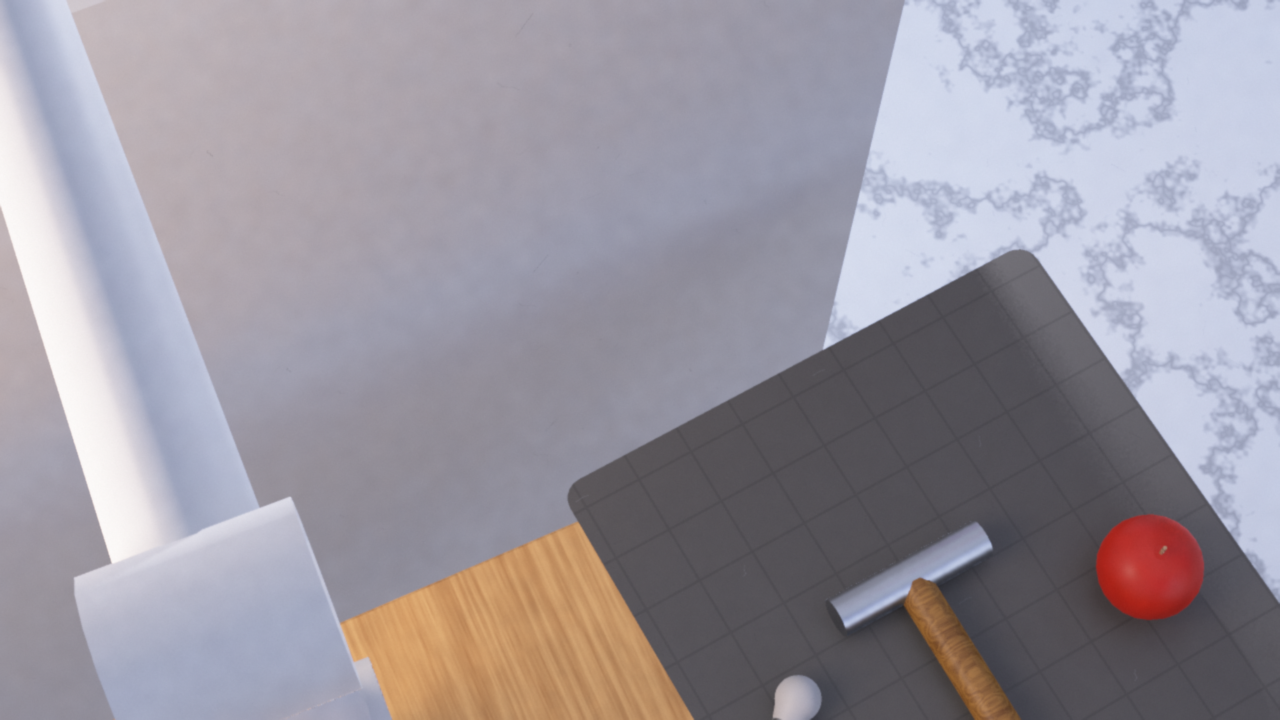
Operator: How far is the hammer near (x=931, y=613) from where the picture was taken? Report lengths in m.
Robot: 1.36 m
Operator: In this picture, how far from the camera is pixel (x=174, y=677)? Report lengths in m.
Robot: 0.57 m
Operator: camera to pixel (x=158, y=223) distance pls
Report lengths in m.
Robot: 1.23 m
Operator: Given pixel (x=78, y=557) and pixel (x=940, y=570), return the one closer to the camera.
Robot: pixel (x=940, y=570)
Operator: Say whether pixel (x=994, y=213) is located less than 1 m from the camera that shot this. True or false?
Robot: false
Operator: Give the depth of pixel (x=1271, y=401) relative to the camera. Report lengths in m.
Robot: 2.16 m
